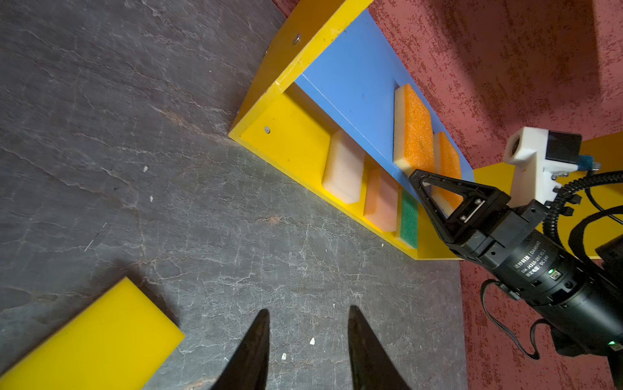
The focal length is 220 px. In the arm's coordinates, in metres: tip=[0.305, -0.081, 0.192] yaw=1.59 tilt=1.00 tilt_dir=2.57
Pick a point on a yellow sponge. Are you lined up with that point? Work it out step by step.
Yellow sponge: at (109, 350)
Spot straight below the gripper: (190, 291)
Offset right in the picture ≈ -0.057 m
Offset up in the picture ≈ -0.033 m
Picture right, in the arm's axes = (cos(yaw), sin(yaw)) = (cos(1.59), sin(1.59)) = (-0.019, 1.000)
Picture up, in the arm's axes = (-sin(yaw), cos(yaw)) = (-1.000, -0.019)
Move = offset right * picture right + offset up * picture up = -0.057 * (-0.019, 1.000) + (-0.033) * (-1.000, -0.019) = (0.034, -0.056) m
Goal = tip + move = (0.305, -0.081) + (0.034, -0.056) = (0.339, -0.137) m
Distance to move = sqrt(0.034^2 + (-0.056)^2) = 0.066 m
Lined up (within 0.02 m)? 0.066 >= 0.02, so no
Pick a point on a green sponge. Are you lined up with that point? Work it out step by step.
Green sponge: at (405, 233)
Spot straight below the gripper: (190, 291)
Offset right in the picture ≈ 0.412 m
Offset up in the picture ≈ 0.085 m
Picture right, in the arm's axes = (cos(yaw), sin(yaw)) = (cos(1.59), sin(1.59)) = (-0.019, 1.000)
Picture up, in the arm's axes = (-sin(yaw), cos(yaw)) = (-1.000, -0.019)
Move = offset right * picture right + offset up * picture up = 0.412 * (-0.019, 1.000) + 0.085 * (-1.000, -0.019) = (-0.093, 0.410) m
Goal = tip + move = (0.305, -0.081) + (-0.093, 0.410) = (0.212, 0.329) m
Distance to move = sqrt((-0.093)^2 + 0.410^2) = 0.420 m
Lined up (within 0.02 m)? 0.420 >= 0.02, so no
